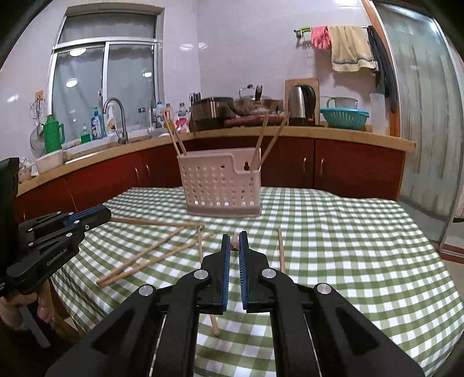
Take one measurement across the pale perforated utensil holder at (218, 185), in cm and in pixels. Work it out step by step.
Physical size: about 18.3 cm
Edge pixels: (182, 185), (260, 181)
Apparent size = sqrt((260 - 182)^2 + (185 - 181)^2) = 78 px
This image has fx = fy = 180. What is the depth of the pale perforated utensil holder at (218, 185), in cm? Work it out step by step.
Depth = focal length * physical size / apparent size = 180 * 18.3 / 78 = 42.2 cm
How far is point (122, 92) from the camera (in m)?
1.204
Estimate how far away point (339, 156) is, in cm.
57.1
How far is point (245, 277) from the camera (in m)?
0.075
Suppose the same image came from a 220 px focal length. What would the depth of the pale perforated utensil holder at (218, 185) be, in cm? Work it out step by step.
Depth = focal length * physical size / apparent size = 220 * 18.3 / 78 = 51.6 cm
